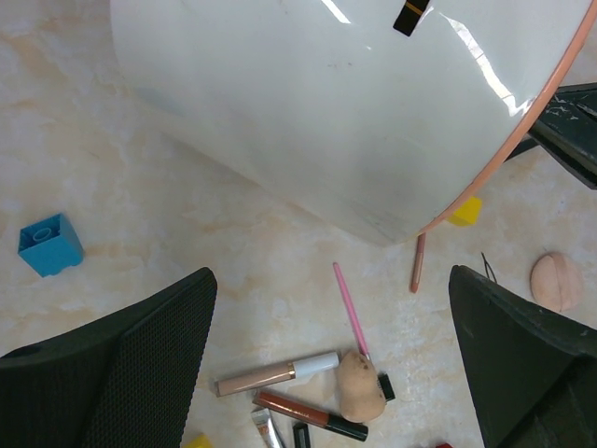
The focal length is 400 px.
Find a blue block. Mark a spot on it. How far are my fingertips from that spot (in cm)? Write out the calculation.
Where the fingertips would meet: at (332, 276), depth ≈ 14.9 cm
Blue block: at (49, 246), depth ≈ 29.6 cm
Forward = object depth - fingertip depth = 29.6 - 14.9 = 14.7 cm
Right of the fingertips ≈ -21.0 cm
Down from the fingertips ≈ -0.2 cm
Total distance = √(forward² + right² + down²) = √(14.7² + (-21.0)² + (-0.2)²) = 25.6 cm
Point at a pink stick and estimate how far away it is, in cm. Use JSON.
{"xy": [338, 271], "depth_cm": 36.9}
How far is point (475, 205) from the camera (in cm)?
38.2
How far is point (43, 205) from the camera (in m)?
0.324
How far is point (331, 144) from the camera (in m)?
0.174
